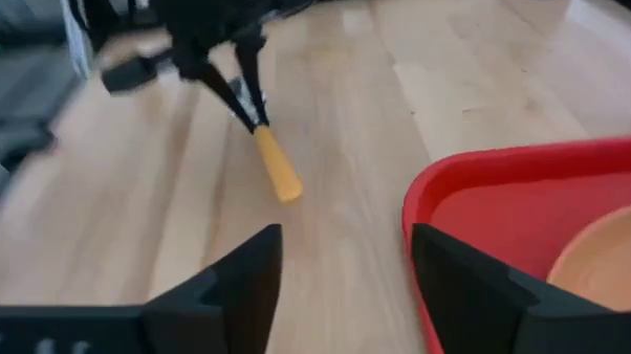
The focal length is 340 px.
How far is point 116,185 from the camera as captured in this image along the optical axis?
32.4 cm

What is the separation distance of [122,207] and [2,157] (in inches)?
7.53

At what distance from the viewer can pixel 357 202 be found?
27.5 centimetres

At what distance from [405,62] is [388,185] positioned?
0.624ft

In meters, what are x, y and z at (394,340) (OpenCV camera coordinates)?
(0.048, 0.099, 0.204)

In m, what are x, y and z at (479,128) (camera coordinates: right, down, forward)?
(0.151, -0.045, 0.312)

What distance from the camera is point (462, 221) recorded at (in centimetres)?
25.0

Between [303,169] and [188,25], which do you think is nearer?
[188,25]

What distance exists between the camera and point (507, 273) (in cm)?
7.0

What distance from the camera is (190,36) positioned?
25.7 cm

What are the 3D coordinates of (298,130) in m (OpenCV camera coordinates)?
(-0.018, -0.047, 0.343)

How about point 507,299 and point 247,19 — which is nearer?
point 507,299

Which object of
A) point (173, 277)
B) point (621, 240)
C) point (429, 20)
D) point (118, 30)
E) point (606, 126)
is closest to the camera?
point (621, 240)

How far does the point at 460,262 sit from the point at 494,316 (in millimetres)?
14

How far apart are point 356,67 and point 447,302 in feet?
1.183

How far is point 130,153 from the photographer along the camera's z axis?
1.158 feet

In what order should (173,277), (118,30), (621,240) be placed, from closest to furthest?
(621,240) < (173,277) < (118,30)

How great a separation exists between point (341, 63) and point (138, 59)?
23.6 centimetres

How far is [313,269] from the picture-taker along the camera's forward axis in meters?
0.241

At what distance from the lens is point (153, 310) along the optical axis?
0.037 metres

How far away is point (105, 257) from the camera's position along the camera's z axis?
0.270 meters

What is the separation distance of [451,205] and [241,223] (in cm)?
16.6

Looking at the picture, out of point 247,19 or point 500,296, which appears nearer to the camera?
point 500,296
